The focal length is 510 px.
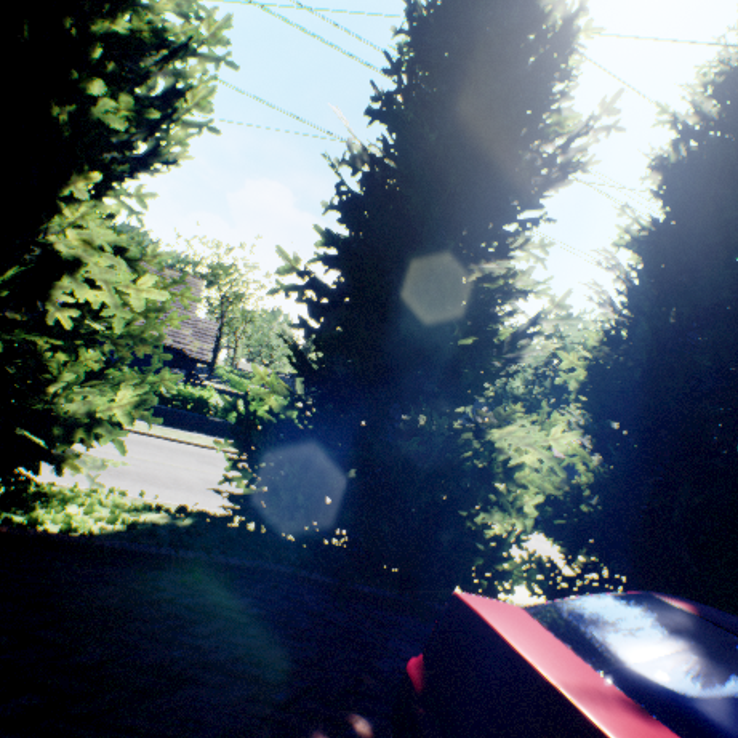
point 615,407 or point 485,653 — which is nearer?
point 485,653

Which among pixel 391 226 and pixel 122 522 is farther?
pixel 391 226

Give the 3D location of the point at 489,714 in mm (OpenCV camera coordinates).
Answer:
(489, 1406, 2058)

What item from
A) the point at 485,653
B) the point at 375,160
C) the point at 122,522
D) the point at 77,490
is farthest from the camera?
the point at 375,160

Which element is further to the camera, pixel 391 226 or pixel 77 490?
pixel 391 226

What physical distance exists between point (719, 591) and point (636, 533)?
1.41 m

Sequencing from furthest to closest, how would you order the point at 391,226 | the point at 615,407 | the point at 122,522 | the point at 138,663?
the point at 615,407 → the point at 391,226 → the point at 122,522 → the point at 138,663

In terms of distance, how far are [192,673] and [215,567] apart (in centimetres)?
190

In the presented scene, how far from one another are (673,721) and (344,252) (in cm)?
603

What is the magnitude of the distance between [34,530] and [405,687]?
3.47m

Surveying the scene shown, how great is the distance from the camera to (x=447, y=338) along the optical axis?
6.43 m

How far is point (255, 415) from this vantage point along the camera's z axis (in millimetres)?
6450

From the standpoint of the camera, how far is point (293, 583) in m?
5.42

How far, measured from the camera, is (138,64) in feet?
21.1

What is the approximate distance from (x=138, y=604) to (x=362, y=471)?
3.37 m

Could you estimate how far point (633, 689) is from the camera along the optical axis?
2.02m

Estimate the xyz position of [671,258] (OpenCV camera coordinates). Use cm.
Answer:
(564, -206, 946)

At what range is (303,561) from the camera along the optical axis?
6.03m

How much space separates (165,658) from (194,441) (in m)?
17.7

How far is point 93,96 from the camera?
535 cm

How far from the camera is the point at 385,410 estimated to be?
7432 mm

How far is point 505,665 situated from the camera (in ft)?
6.93

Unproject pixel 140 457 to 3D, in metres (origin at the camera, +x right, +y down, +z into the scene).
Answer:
(-6.74, 2.60, 15.20)
